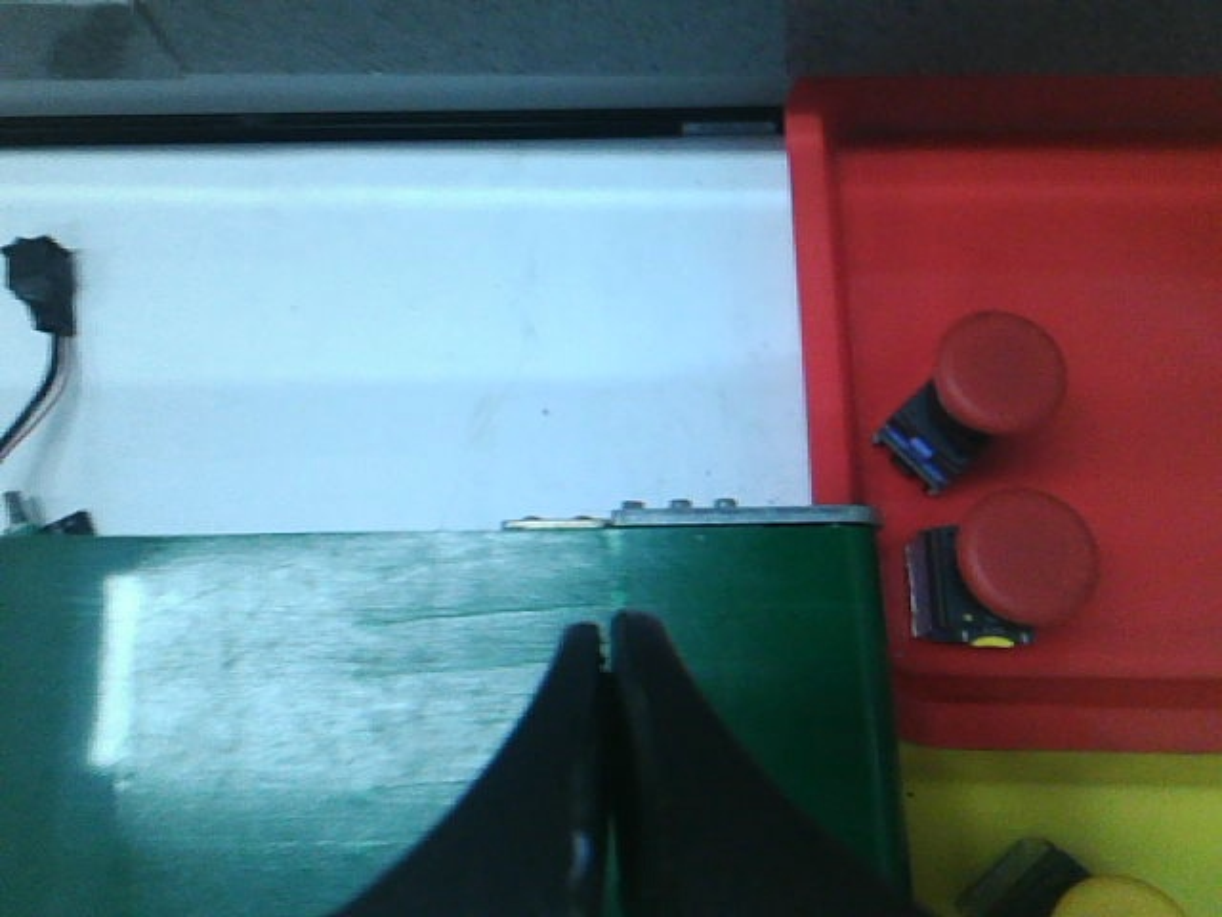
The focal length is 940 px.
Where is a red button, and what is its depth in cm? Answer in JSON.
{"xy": [1028, 554], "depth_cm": 26.0}
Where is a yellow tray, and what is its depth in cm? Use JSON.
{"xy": [1138, 816], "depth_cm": 30.7}
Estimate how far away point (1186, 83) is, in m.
0.34
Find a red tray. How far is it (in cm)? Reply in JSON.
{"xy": [1058, 201], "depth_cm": 37.2}
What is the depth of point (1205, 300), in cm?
35.8
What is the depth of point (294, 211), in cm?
38.7
